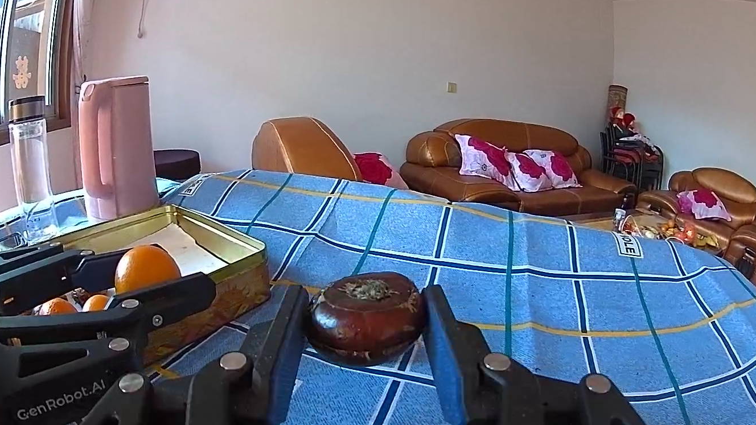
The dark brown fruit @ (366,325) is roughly 37 millimeters across.
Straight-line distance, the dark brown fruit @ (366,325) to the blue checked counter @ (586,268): 324 millimeters.
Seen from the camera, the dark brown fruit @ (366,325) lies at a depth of 97 millimeters.
